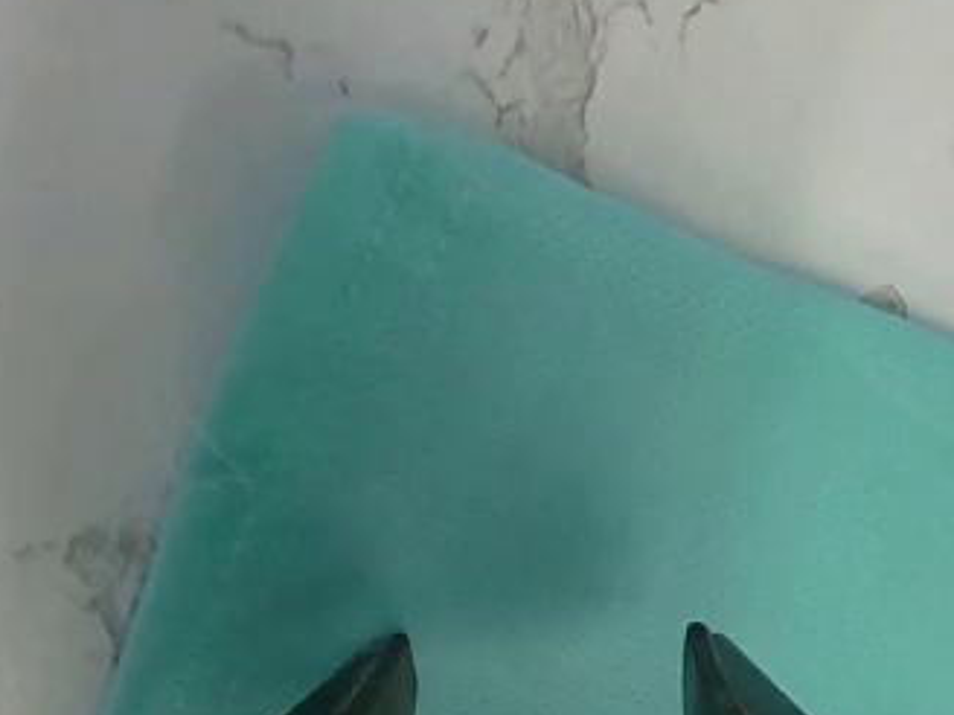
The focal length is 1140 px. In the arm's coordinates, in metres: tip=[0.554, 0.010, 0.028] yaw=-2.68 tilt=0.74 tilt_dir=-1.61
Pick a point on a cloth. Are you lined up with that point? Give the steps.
Cloth: at (522, 428)
Going straight down, the gripper lands at: (512, 640)
Error right in the image: about 0.001 m
Error up in the image: about 0.030 m
Image right, in the arm's axes = (cos(yaw), sin(yaw)) = (cos(-2.68), sin(-2.68)) = (-0.895, -0.445)
Image up, in the arm's axes = (-sin(yaw), cos(yaw)) = (0.445, -0.895)
Move = error right * image right + error up * image up = 0.001 * (-0.895, -0.445) + 0.030 * (0.445, -0.895) = (0.012, -0.027) m
New position = tip + move = (0.554, 0.010) + (0.012, -0.027) = (0.566, -0.017) m
Distance to move = sqrt(0.012^2 + (-0.027)^2) = 0.030 m
Lined up (within 0.02 m)? 0.030 >= 0.02, so no
